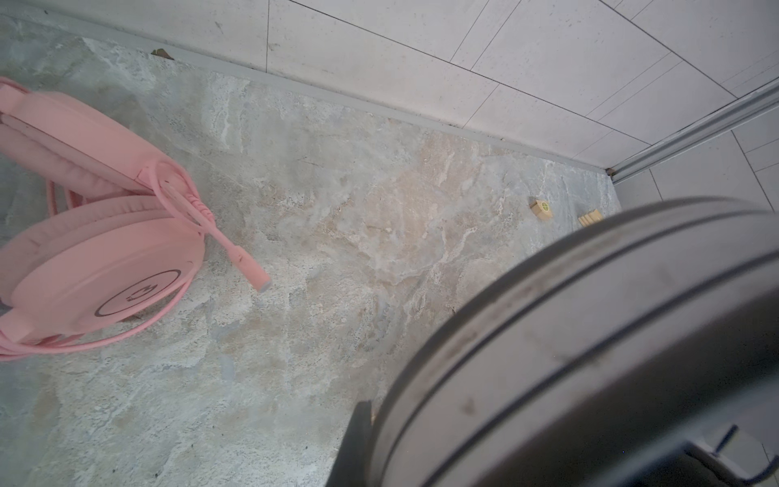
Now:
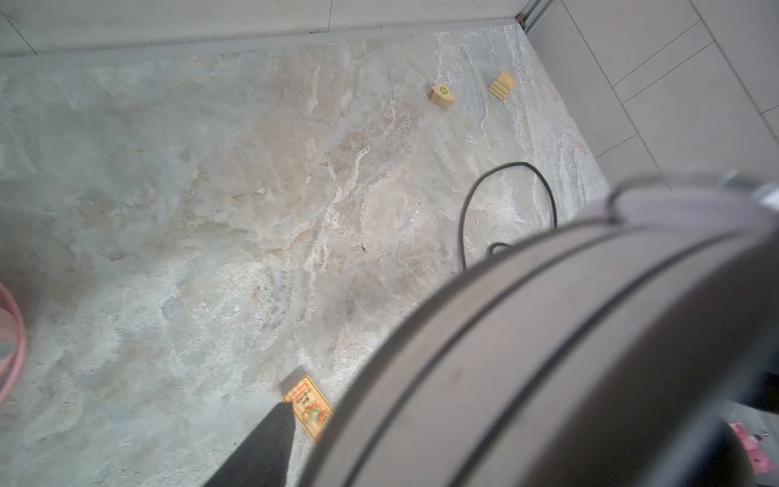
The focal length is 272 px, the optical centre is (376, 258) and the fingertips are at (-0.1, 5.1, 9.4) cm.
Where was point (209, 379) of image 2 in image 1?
[305, 374]
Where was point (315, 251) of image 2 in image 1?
[415, 297]
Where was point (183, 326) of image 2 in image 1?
[300, 317]
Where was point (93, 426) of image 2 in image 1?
[206, 373]
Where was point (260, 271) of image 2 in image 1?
[369, 295]
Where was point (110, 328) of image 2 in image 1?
[248, 294]
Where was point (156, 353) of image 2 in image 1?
[273, 331]
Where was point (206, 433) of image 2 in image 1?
[287, 424]
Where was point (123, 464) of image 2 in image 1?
[216, 421]
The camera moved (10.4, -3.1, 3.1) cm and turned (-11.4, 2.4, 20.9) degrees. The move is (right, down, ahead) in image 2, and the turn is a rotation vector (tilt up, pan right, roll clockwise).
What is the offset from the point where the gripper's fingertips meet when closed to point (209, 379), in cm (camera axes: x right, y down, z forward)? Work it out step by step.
Match in image 1: (305, 374)
Lens distortion: small
Corrected for the turn = (305, 374) rotated by (11.4, -2.4, -20.9) degrees = (332, 334)
Shift in x = 332 - 209 = 123 px
Pixels from centre = 332 - 376 = -44 px
Depth = (focal length * move right - pixels from centre * move ahead) / shift = (272 * 10.4 - (-44) * 3.1) / 123 = (2828.8 - (-136.4)) / 123 = 2965.2 / 123 = 24.1 cm
Right of the camera: about -14.7 cm
Down from the camera: about 9.9 cm
Offset = (right, down, depth) - fingertips = (-14.7, 9.9, 24.1) - (-0.1, 5.1, 9.4) = (-14.6, 4.8, 14.7) cm
Is that point where the fingertips would close? no
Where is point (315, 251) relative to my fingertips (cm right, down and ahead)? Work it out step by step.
Match in image 1: (415, 297)
Lens distortion: small
Corrected for the turn = (415, 297) rotated by (11.4, -2.4, -20.9) degrees = (405, 229)
Shift in x = 405 - 315 = 90 px
Pixels from centre = 405 - 376 = 29 px
Depth = (focal length * move right - pixels from centre * move ahead) / shift = (272 * 10.4 - 29 * 3.1) / 90 = (2828.8 - 89.9) / 90 = 2738.9 / 90 = 30.4 cm
Right of the camera = (x - centre x) * depth / focal length = (315 - 376) * 30.4 / 272 = -6.8 cm
Down from the camera = (y - centre y) * depth / focal length = (251 - 258) * 30.4 / 272 = -0.8 cm
Offset = (right, down, depth) - fingertips = (-6.8, -0.8, 30.4) - (-0.1, 5.1, 9.4) = (-6.7, -5.9, 21.0) cm
Is that point where the fingertips would close? no
